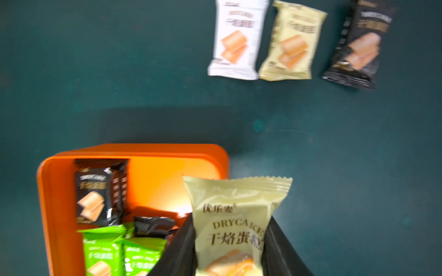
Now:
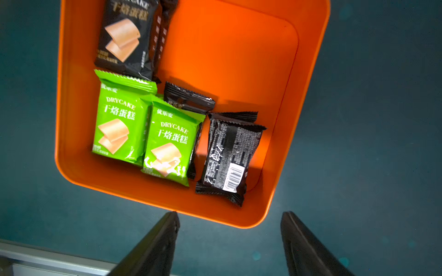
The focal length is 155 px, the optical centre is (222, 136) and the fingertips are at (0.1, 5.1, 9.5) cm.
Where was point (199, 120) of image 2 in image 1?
[161, 248]
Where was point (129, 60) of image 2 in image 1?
[99, 219]
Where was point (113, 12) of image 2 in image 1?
[81, 190]
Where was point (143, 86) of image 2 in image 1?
[115, 229]
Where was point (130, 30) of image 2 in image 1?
[96, 198]
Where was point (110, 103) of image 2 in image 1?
[92, 251]
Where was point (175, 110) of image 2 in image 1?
[140, 245]
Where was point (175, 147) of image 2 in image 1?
[146, 272]
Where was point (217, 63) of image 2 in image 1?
[170, 188]
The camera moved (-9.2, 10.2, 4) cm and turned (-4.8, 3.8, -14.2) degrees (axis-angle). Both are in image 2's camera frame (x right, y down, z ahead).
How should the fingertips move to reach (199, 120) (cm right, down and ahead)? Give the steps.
Match in image 1: (161, 248)
Lens distortion: small, but non-square pixels can throw off triangulation
Depth by eye ≈ 15.6 cm
Right of the camera = (x − centre x) × depth / focal length = (199 − 222) × 15.6 / 155 = -2.3 cm
Down from the camera = (y − centre y) × depth / focal length = (120 − 136) × 15.6 / 155 = -1.6 cm
Offset = (right, down, depth) − fingertips = (-2.3, -1.6, 15.6) − (0.1, 5.1, 9.5) = (-2.4, -6.7, 6.1) cm
Between the fingers? no
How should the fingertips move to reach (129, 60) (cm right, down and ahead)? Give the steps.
Match in image 1: (99, 219)
Lens distortion: small, but non-square pixels can throw off triangulation
Depth by eye ≈ 14.2 cm
Right of the camera ≈ -8.6 cm
Down from the camera ≈ -6.5 cm
Offset = (right, down, depth) − fingertips = (-8.6, -6.5, 14.2) − (0.1, 5.1, 9.5) = (-8.7, -11.6, 4.7) cm
Between the fingers? no
